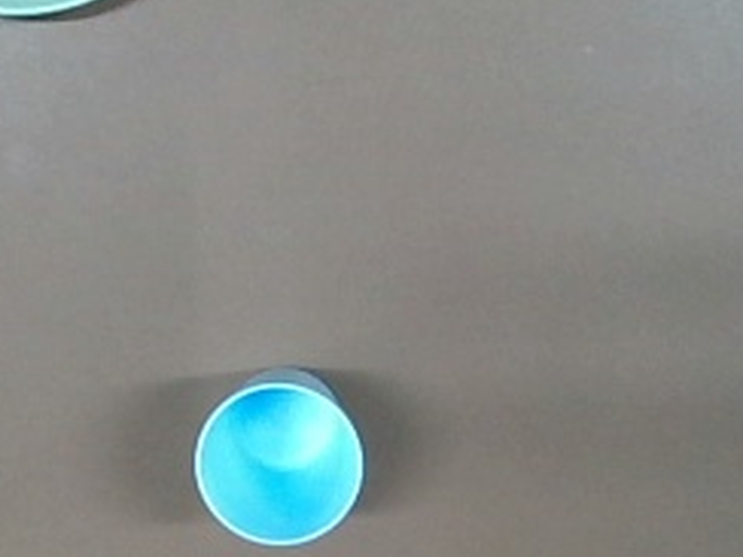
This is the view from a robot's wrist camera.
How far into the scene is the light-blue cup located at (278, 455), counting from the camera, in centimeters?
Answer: Looks like 61.5 centimeters.
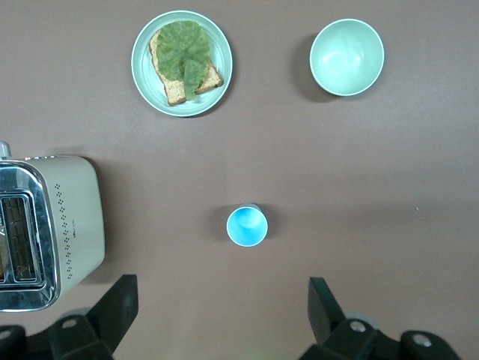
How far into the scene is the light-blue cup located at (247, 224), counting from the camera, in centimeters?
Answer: Looks like 61.7 centimeters.
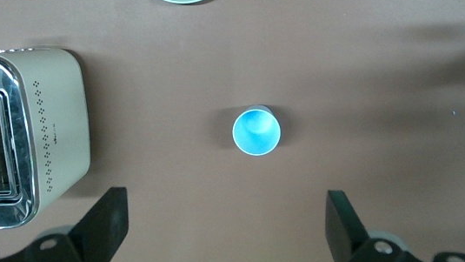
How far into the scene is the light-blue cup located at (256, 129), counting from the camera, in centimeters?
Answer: Looks like 61.6 centimeters.
